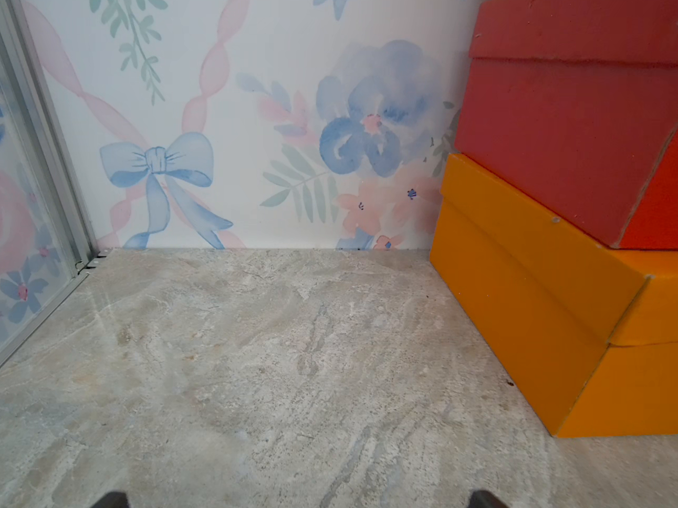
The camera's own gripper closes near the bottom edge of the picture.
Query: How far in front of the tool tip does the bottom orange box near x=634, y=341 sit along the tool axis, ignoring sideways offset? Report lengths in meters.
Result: 0.097 meters.
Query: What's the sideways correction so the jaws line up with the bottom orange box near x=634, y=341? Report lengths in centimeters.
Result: 17.8 centimeters right.
